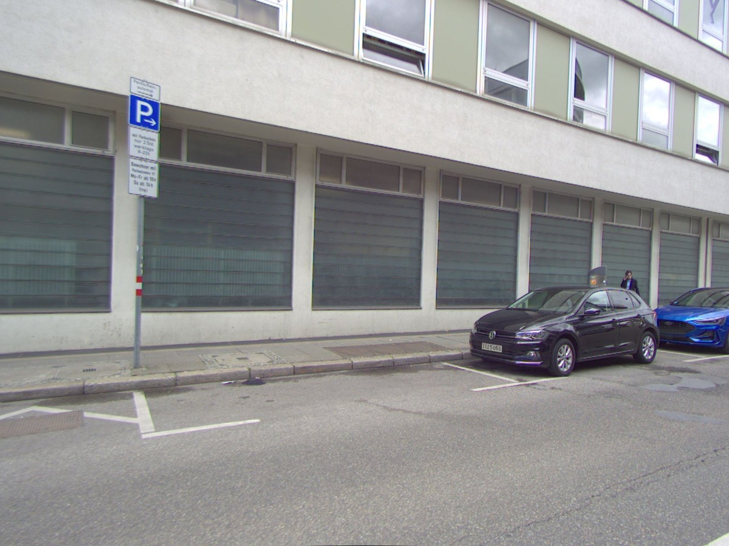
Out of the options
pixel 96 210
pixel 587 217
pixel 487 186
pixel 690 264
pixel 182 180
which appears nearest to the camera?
pixel 96 210

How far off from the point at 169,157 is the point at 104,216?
1.55 metres

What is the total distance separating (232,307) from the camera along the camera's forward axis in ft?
29.3

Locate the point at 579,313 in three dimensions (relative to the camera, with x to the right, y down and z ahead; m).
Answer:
(3.64, 0.66, 7.60)

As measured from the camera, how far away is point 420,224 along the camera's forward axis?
1120 centimetres

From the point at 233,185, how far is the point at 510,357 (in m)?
6.08

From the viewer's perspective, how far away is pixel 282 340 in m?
8.86

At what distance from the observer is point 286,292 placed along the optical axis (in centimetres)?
950

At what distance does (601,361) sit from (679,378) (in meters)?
1.40

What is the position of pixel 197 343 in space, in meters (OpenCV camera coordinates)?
(-3.10, 1.25, 8.30)

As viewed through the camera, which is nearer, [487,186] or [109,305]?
[109,305]

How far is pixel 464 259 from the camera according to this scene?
1211 centimetres

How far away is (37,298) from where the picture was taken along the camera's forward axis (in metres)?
7.46

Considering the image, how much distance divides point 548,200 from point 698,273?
30.0 ft

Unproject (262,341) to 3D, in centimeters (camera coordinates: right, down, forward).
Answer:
(-198, 127, 867)

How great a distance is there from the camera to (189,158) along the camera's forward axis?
8582 mm

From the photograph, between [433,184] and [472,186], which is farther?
[472,186]

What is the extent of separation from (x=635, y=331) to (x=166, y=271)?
29.6ft

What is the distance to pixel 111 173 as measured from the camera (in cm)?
784

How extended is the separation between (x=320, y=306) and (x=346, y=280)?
3.05 feet

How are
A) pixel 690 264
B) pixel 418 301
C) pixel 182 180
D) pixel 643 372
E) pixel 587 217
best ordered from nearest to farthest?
pixel 643 372 → pixel 182 180 → pixel 418 301 → pixel 587 217 → pixel 690 264

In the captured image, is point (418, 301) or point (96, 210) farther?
point (418, 301)

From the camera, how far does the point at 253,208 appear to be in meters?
9.20
